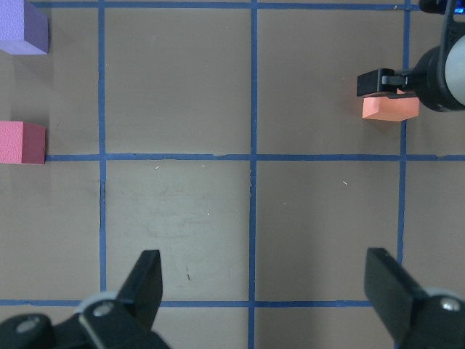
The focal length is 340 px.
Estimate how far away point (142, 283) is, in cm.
11.7
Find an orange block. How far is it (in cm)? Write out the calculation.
Pixel: (378, 108)
Edge pixels: (363, 108), (418, 109)
Size in the image = sqrt((418 - 363)**2 + (109 - 108)**2) = 55 px
True size ~ 7.6 cm
Depth = focal length * true size / size in the image = 340 * 7.6 / 55 = 47.0 cm
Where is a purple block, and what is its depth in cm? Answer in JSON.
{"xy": [23, 23], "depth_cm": 46.3}
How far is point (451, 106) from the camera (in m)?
0.333
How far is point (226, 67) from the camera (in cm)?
52.8
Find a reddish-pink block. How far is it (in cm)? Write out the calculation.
Pixel: (22, 138)
Edge pixels: (22, 122), (22, 163)
Size in the image = 163 - 122 = 41 px
True size ~ 5.7 cm
Depth = focal length * true size / size in the image = 340 * 5.7 / 41 = 47.3 cm
